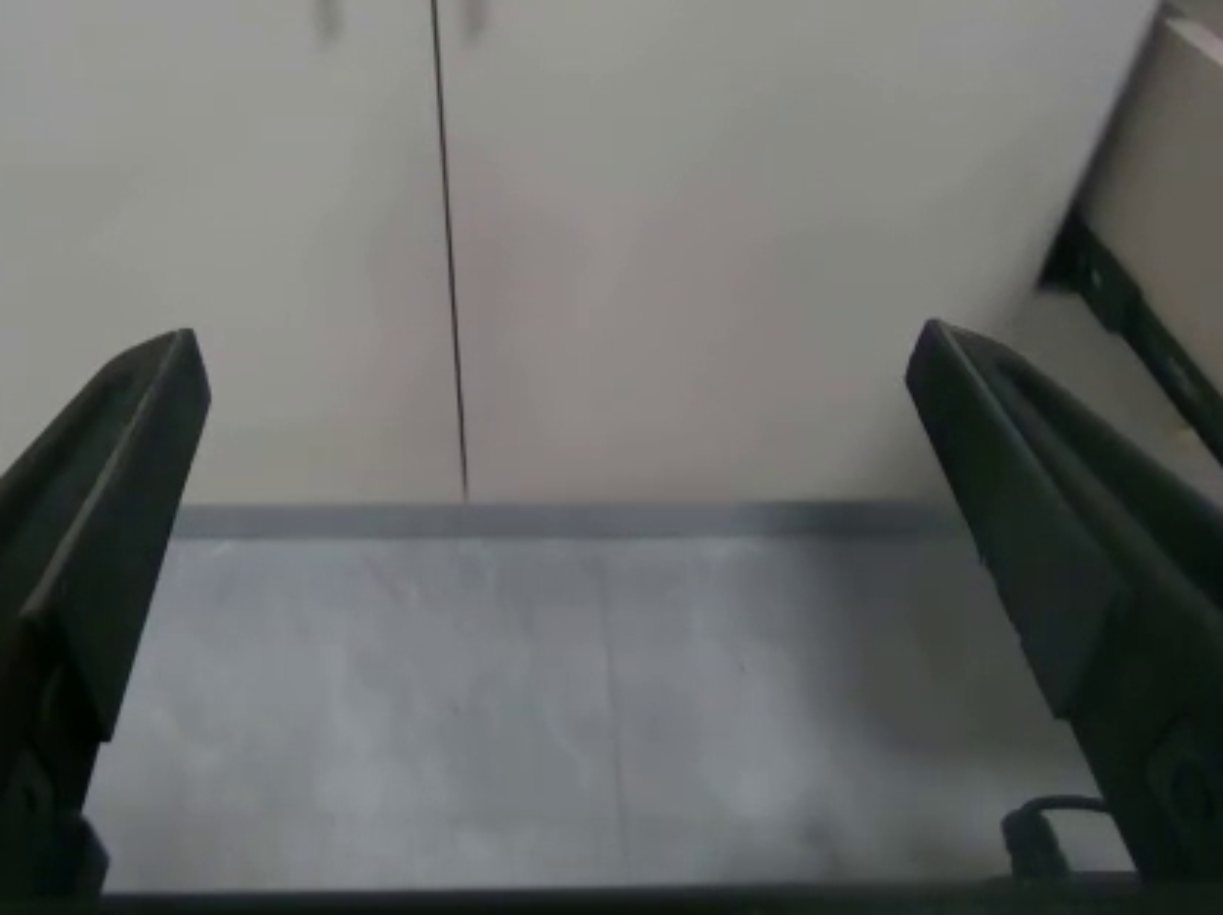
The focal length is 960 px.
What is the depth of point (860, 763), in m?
0.766
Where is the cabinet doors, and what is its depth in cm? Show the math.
Position in the image: (734, 124)
Edge pixels: (453, 180), (1077, 180)
Size in the image = 1077 − 453 = 624 px
Real size ≈ 40.8 cm
Depth = focal length × real size / size in the image = 960 × 40.8 / 624 = 62.8 cm
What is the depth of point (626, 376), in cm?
73.6
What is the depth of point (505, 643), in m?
0.866
